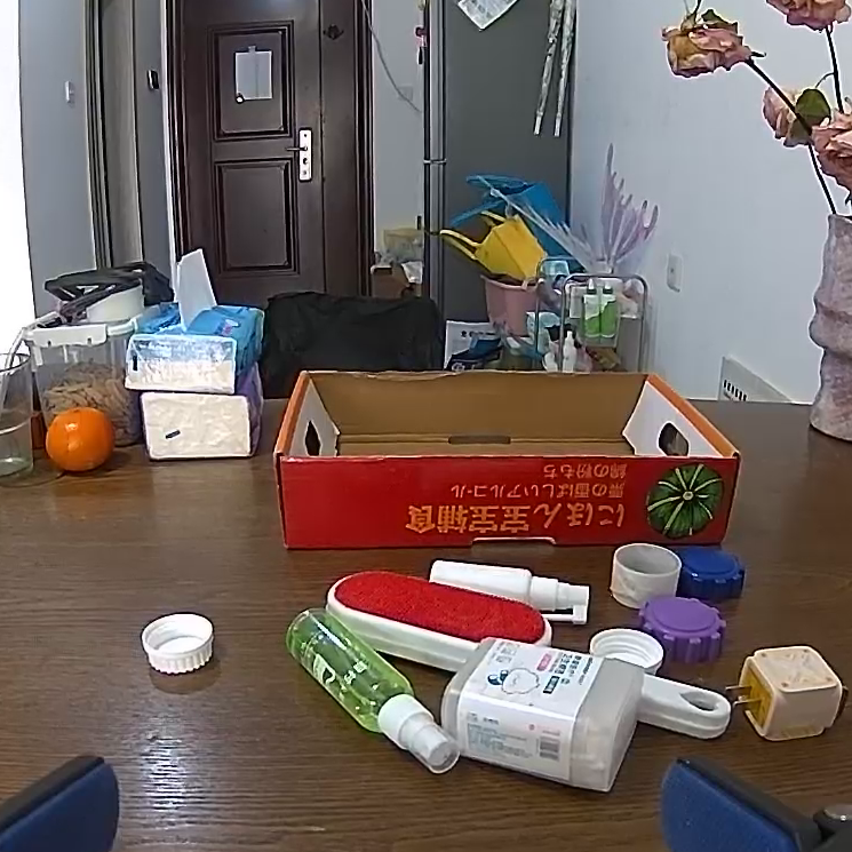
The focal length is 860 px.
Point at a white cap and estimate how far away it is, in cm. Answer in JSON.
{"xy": [406, 721], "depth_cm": 39.6}
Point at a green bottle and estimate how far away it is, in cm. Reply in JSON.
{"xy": [324, 644], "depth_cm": 44.6}
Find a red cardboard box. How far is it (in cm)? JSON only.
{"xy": [374, 484], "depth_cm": 57.9}
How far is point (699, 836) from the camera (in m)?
0.123
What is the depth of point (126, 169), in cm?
386.2
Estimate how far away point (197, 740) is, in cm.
41.6
